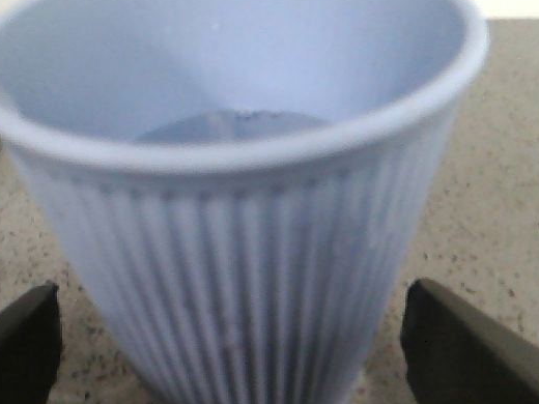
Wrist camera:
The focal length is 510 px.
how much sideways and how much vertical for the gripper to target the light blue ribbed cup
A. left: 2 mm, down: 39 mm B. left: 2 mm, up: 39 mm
B

